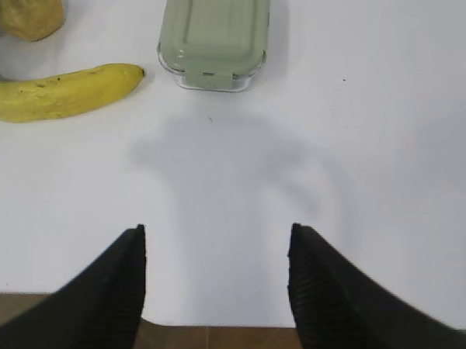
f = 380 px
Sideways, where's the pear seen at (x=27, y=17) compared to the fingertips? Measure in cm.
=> left 18.9 centimetres
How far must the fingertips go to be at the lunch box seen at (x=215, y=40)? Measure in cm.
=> roughly 28.0 centimetres
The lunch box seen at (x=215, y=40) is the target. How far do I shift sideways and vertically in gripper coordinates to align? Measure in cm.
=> right 0.5 centimetres, then up 3.7 centimetres
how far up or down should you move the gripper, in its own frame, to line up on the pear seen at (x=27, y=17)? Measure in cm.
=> up 5.4 centimetres
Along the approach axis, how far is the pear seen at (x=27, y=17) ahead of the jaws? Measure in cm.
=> roughly 33.8 centimetres
